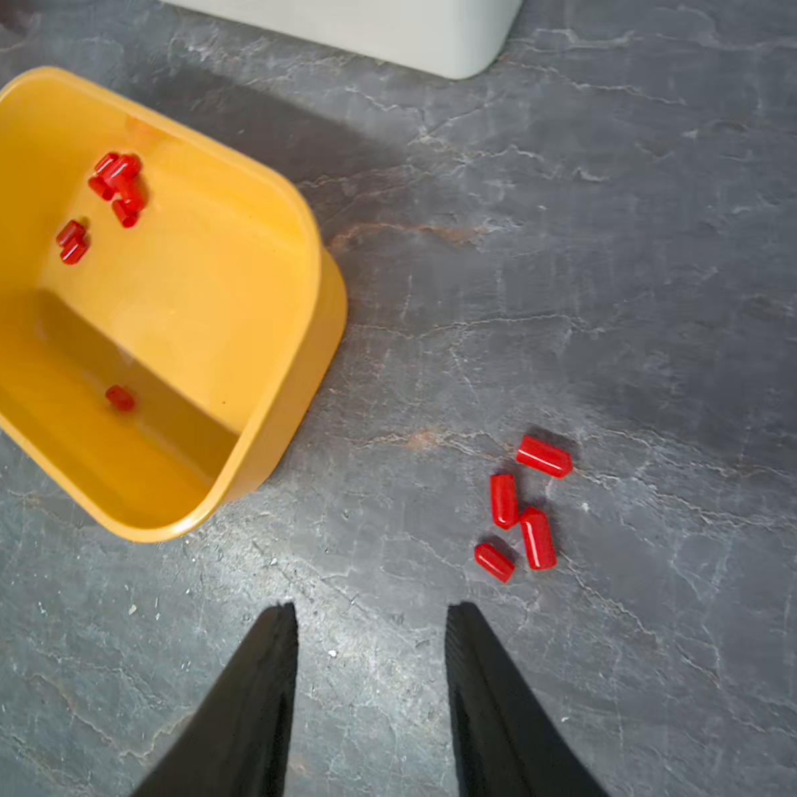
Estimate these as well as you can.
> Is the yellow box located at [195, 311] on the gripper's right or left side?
left
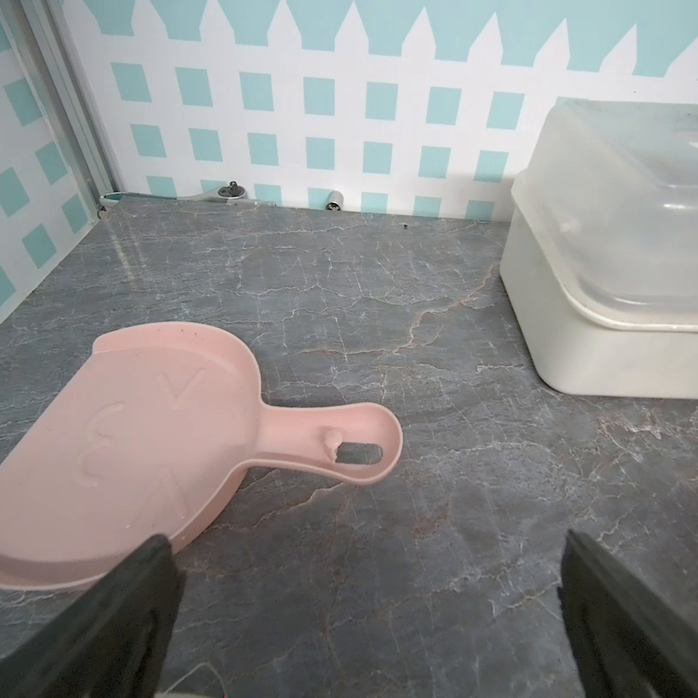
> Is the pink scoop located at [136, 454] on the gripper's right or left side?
left
